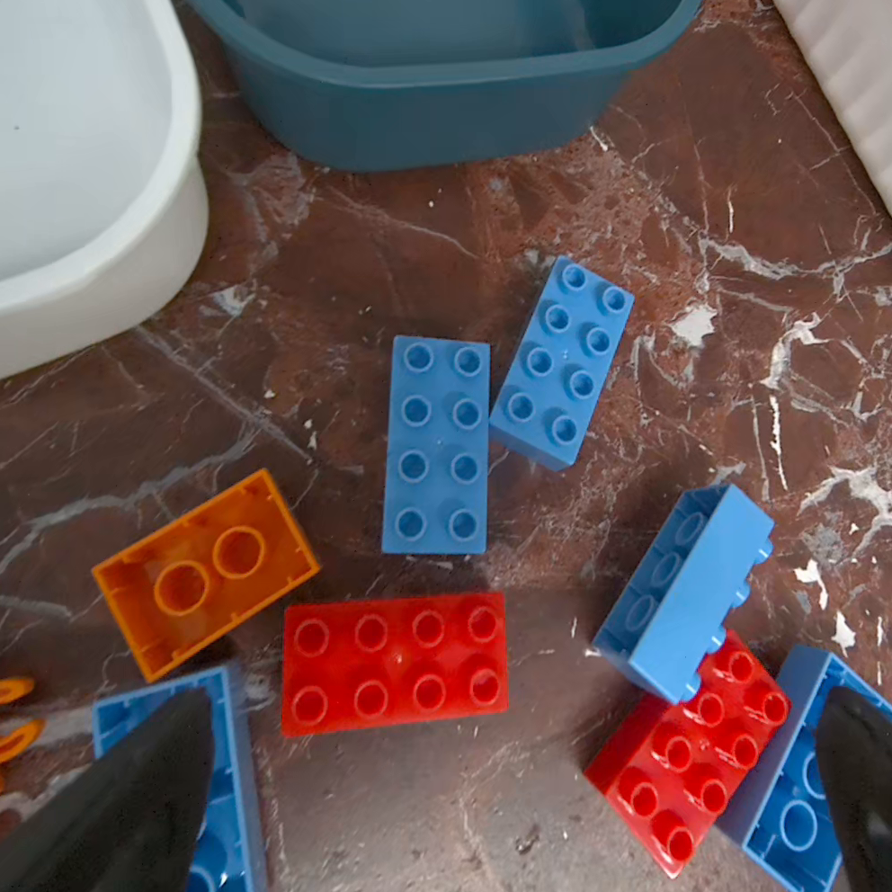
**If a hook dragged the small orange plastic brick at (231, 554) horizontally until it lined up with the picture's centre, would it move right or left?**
Right.

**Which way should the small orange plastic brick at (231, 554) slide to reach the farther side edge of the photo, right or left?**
Right.

